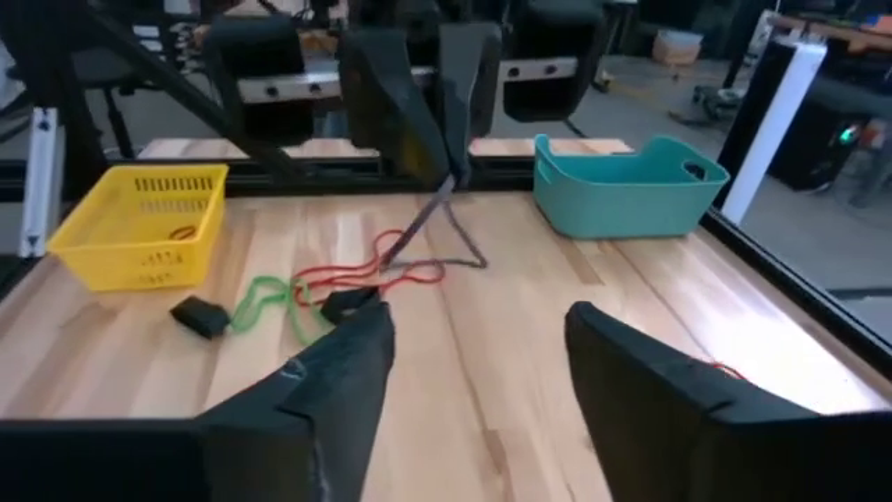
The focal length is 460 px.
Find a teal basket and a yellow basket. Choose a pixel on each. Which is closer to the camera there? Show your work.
Teal basket: pixel (618, 195), depth ≈ 48.1 cm
Yellow basket: pixel (106, 234), depth ≈ 43.0 cm
Comparison: 43.0 < 48.1
Closer: yellow basket
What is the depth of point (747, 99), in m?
1.566
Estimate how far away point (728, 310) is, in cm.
43.5
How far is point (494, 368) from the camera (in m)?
0.356
